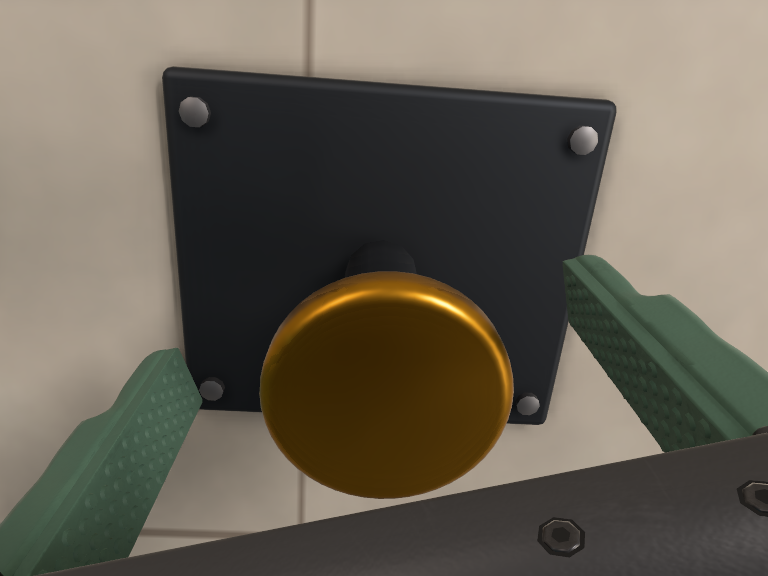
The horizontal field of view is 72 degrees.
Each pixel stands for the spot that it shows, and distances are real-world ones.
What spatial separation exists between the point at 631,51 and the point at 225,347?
190mm

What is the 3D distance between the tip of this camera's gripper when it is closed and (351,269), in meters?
0.041

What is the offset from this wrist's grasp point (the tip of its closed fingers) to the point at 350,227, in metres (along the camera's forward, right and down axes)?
(0.047, -0.010, -0.036)

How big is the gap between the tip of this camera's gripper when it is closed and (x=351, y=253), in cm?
5.8

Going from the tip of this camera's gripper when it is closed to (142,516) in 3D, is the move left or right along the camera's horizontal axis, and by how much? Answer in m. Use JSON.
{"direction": "left", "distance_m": 0.051}

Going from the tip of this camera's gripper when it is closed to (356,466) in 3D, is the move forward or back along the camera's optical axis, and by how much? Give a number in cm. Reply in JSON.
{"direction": "back", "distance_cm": 2.0}

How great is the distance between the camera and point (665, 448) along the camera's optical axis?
0.099 metres

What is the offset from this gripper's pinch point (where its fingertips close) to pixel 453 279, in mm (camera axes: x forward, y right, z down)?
(56, 31, -17)

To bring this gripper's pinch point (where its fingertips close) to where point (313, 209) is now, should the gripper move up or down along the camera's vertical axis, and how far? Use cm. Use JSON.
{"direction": "up", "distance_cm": 4.3}

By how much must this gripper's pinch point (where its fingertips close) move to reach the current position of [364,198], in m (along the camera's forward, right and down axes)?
(0.043, -0.004, -0.046)

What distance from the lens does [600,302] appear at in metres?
0.120

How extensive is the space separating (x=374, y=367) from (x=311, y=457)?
3.0 cm

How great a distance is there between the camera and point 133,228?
20.6 cm

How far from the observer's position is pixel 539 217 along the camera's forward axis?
0.654ft

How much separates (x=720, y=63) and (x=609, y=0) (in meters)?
0.047

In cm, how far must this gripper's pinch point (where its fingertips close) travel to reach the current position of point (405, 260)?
4.5

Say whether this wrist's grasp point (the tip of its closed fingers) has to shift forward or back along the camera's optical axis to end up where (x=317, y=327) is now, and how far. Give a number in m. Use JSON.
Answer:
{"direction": "back", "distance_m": 0.035}

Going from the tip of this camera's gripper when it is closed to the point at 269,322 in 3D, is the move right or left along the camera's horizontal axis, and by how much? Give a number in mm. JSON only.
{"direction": "left", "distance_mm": 43}

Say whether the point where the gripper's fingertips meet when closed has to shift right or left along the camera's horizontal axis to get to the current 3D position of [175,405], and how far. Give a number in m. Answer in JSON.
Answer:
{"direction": "left", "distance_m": 0.054}

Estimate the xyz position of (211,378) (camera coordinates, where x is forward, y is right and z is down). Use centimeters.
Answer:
(22.2, -7.3, 3.8)
